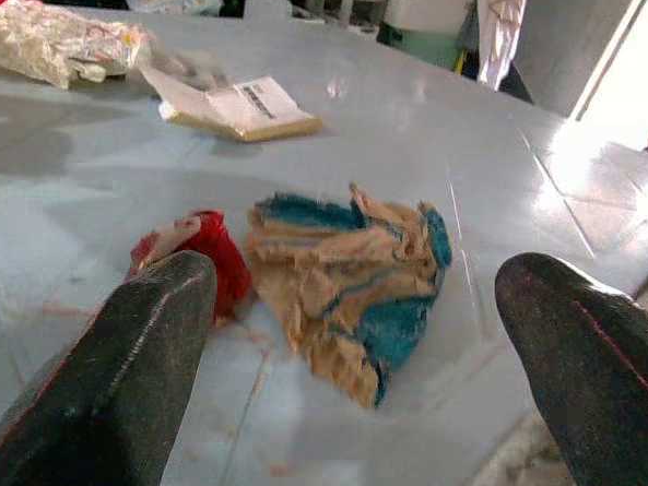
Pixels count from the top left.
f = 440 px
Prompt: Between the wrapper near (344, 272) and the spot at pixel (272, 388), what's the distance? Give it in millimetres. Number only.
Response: 60

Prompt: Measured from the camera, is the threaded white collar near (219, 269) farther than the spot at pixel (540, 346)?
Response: Not in this picture.

